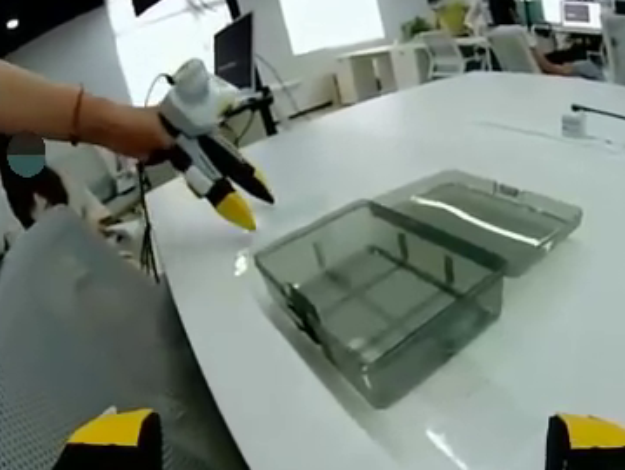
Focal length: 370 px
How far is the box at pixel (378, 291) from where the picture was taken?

28.9 cm.

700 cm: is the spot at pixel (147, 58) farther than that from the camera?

No.

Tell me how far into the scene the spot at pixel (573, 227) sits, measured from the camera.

24.2 cm.

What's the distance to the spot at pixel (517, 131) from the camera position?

53.4 cm.

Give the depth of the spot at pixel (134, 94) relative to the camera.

425.0 cm.

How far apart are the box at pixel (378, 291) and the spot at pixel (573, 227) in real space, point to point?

17.2 cm.

